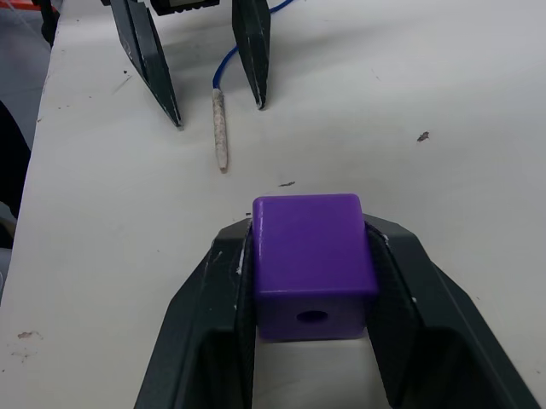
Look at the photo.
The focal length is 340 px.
[INFO] the purple block breadth: 27 millimetres.
[INFO] max dimension of the purple block: 38 millimetres.
